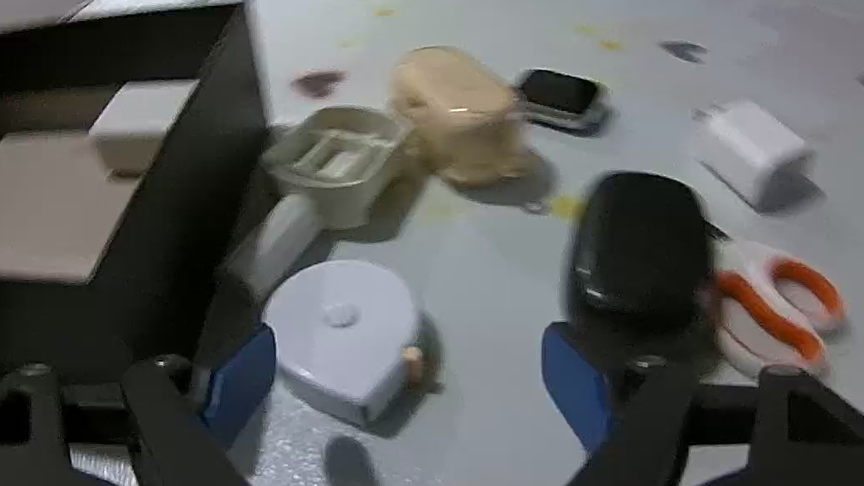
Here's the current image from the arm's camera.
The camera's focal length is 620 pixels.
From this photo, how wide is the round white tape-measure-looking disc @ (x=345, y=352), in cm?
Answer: 5.0 centimetres
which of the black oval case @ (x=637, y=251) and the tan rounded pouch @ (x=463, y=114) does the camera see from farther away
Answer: the tan rounded pouch
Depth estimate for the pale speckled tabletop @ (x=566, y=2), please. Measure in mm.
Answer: 422 millimetres
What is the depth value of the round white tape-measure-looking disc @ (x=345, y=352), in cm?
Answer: 18.5 centimetres
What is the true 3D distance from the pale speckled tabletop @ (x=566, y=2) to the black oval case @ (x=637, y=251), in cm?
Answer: 27.5 centimetres
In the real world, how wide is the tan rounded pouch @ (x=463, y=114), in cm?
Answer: 4.6 centimetres
